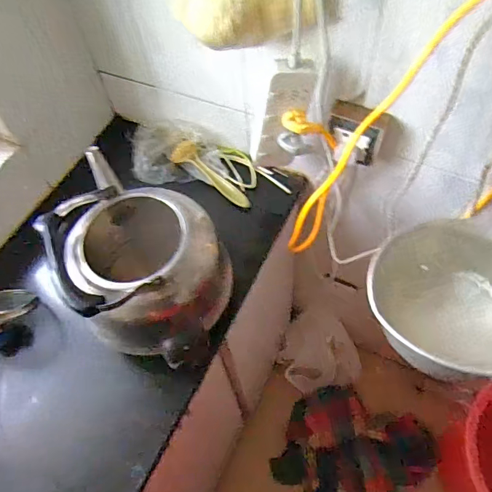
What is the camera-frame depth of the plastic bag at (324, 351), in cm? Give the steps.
Edges: (310, 309), (310, 392)
Real span across the line of sight ≈ 24.9 cm
Span in pixels = 392 − 309 = 83 px
Focal length ≈ 430 px
Depth = focal length × real span / span in pixels = 430 × 24.9 / 83 = 129.0 cm
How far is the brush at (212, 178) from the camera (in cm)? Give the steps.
Edges: (172, 150), (250, 203)
Real span across the line of sight ≈ 18.4 cm
Span in pixels = √((250 − 172)² + (203 − 150)²) = 94 px
Depth = focal length × real span / span in pixels = 430 × 18.4 / 94 = 84.2 cm
